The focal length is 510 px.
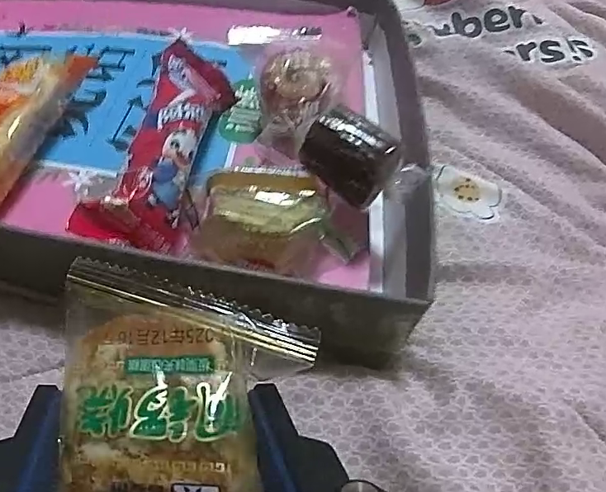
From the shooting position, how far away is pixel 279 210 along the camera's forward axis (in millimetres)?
154

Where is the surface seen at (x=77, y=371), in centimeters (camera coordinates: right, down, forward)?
(-5.0, 2.9, 10.4)

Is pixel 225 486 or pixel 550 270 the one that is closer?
pixel 225 486

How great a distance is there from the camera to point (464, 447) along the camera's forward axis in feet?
0.43

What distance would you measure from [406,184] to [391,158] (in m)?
0.02

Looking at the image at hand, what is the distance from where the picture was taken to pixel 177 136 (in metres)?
0.17

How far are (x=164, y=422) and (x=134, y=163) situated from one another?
3.81 inches

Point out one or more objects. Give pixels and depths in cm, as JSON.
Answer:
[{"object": "red bar", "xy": [164, 151], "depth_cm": 15.9}]

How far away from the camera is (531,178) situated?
0.732 ft

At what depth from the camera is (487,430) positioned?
0.14 metres

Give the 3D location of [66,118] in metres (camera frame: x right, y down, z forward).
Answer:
(-0.103, -0.059, 0.204)

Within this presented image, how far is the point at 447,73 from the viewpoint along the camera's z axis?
0.27m

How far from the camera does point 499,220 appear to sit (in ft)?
0.67

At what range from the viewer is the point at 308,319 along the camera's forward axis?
142mm

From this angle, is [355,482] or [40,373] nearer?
[355,482]

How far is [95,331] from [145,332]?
0.048ft

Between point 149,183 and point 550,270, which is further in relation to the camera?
point 550,270

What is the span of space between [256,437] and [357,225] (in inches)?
3.77
